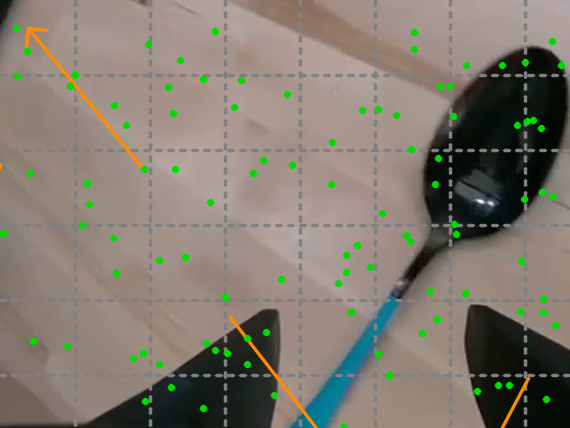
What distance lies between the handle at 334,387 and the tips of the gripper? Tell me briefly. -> Something like 7.6 centimetres.
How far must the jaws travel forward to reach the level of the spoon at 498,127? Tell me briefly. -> Around 4.6 centimetres to go.
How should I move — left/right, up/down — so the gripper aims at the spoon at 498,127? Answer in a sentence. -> Go 4.2 centimetres to the right and 4.1 centimetres up.
